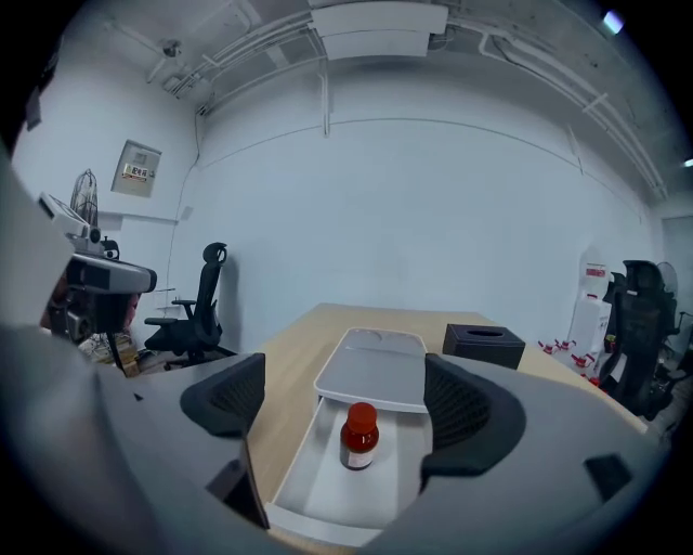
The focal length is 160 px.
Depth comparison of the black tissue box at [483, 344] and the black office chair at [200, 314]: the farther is the black office chair.
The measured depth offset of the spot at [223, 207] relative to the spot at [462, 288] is 367 millimeters.
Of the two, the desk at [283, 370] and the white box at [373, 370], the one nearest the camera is the white box.
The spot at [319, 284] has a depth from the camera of 1120 millimeters.
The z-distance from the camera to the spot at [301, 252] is 1134 millimeters.
